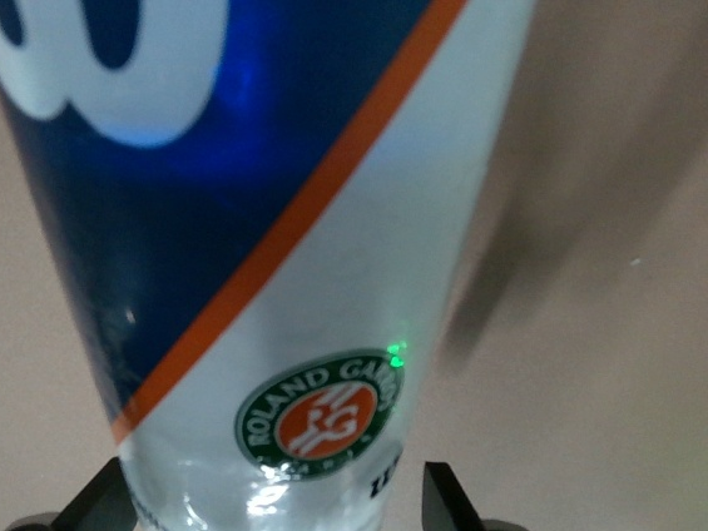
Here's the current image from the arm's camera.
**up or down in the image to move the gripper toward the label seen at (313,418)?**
up

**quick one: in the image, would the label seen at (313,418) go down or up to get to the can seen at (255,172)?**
up

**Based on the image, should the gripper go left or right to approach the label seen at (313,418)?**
right

